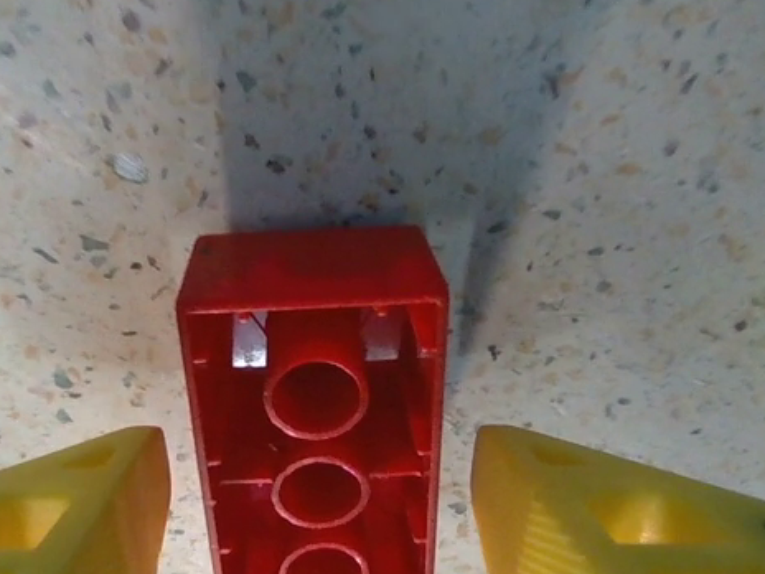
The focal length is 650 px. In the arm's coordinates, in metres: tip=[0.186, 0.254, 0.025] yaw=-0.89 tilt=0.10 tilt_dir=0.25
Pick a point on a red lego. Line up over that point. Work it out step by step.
Red lego: at (314, 332)
Spot straight below the gripper: (320, 459)
Error right in the picture ≈ 0.000 m
Error up in the picture ≈ 0.023 m
Picture right, in the arm's axes = (cos(yaw), sin(yaw)) = (cos(-0.89), sin(-0.89)) = (0.629, -0.777)
Picture up, in the arm's axes = (-sin(yaw), cos(yaw)) = (0.777, 0.629)
Move = error right * picture right + error up * picture up = 0.000 * (0.629, -0.777) + 0.023 * (0.777, 0.629) = (0.018, 0.014) m
Target = tip + move = (0.186, 0.254) + (0.018, 0.014) = (0.204, 0.268) m
Length of the move = sqrt(0.018^2 + 0.014^2) = 0.023 m
Lined up to begin with (within 0.02 m)? 0.023 >= 0.02, so no
